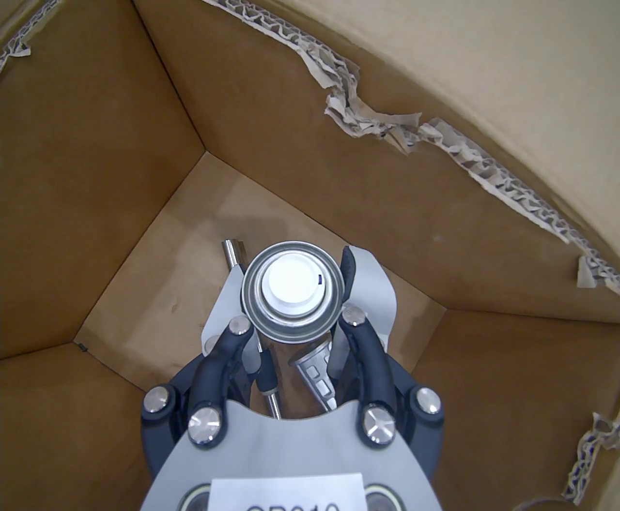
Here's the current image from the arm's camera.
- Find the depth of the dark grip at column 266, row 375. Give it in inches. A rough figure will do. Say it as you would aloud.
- Eight inches
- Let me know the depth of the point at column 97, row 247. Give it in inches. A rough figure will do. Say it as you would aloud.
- Seven inches
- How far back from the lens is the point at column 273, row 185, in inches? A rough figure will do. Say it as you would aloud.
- Eight inches
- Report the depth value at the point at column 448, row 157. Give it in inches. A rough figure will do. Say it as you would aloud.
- Three inches
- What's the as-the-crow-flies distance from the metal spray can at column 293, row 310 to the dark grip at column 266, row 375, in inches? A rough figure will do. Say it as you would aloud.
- Five inches
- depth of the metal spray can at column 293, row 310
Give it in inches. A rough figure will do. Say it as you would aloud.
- Four inches
